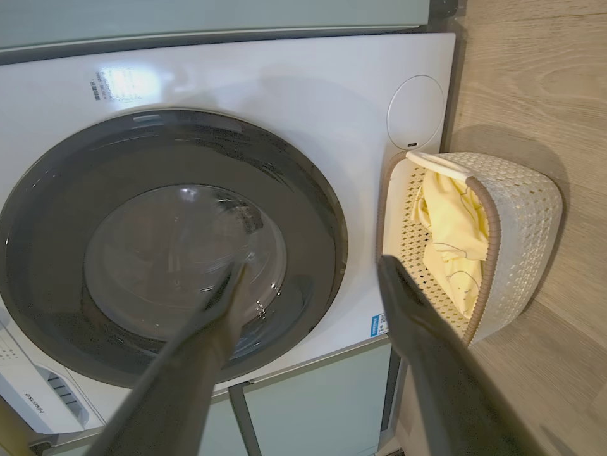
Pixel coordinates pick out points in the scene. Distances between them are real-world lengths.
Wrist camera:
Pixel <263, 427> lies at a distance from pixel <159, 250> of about 52.3 centimetres.
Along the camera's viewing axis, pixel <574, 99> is 34.2 centimetres out.
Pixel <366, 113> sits 45.3 centimetres from the camera.
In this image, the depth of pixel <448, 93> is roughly 50.2 centimetres.
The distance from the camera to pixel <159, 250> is 46.5 centimetres.
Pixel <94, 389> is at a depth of 51.8 centimetres.
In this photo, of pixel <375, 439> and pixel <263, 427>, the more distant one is pixel <375, 439>.
